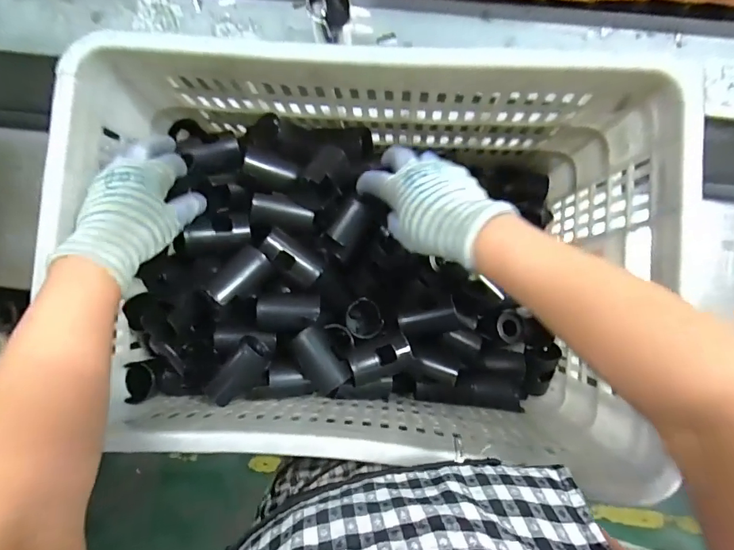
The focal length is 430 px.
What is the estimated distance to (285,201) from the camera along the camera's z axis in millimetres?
458

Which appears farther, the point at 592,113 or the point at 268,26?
the point at 268,26

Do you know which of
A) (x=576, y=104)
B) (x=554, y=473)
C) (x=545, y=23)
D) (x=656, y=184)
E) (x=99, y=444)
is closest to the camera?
(x=554, y=473)

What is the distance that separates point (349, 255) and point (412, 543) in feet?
0.986

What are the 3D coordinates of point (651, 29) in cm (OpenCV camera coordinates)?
(29.1, -25.1, 44.1)

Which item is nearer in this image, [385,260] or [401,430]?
[401,430]

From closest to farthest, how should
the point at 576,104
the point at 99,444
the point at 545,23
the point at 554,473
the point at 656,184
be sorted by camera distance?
1. the point at 554,473
2. the point at 99,444
3. the point at 656,184
4. the point at 576,104
5. the point at 545,23

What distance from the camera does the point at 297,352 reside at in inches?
17.57

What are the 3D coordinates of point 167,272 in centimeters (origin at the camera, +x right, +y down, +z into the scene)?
(-22.4, -0.2, 48.4)

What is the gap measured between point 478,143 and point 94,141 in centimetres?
40.2

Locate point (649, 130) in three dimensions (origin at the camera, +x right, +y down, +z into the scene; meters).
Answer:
(0.246, -0.126, 0.376)

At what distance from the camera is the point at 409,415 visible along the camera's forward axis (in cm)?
43.8

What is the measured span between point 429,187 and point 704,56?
32.4 centimetres

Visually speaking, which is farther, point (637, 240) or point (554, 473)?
point (637, 240)

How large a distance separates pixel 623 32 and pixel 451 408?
44.4 cm

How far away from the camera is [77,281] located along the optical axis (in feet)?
1.062

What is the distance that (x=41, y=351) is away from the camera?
0.286m

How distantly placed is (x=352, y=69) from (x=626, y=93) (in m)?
0.235

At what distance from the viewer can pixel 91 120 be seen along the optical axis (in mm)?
390

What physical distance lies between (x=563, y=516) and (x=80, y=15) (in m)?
0.648

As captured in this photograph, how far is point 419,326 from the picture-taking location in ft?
1.597

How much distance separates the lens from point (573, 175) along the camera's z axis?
52.2cm

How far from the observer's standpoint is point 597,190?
474 millimetres
